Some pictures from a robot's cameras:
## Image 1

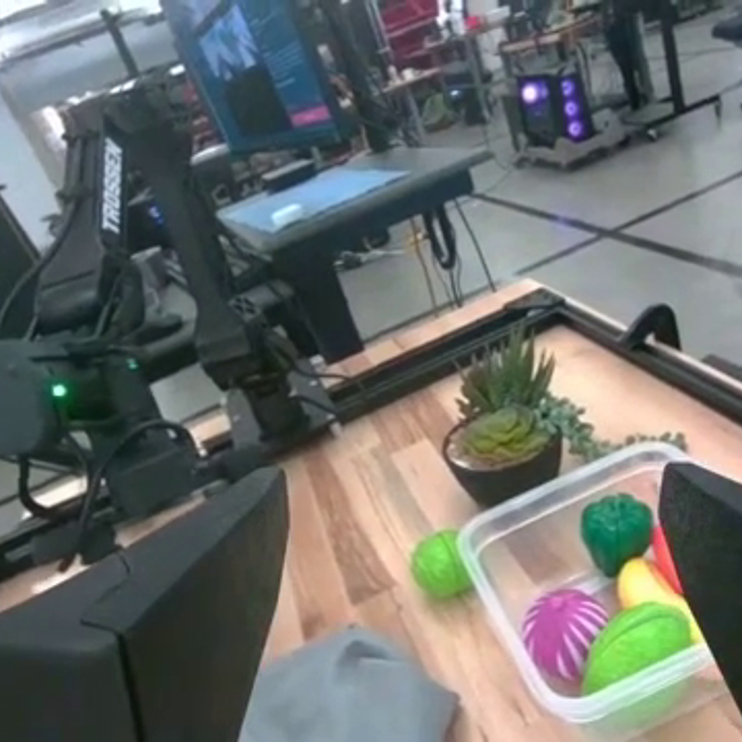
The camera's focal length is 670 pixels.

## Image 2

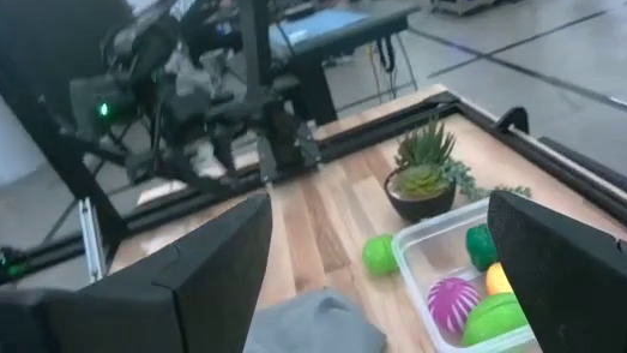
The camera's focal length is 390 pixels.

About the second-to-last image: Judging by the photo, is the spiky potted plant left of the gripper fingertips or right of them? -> right
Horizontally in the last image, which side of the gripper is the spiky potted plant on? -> right
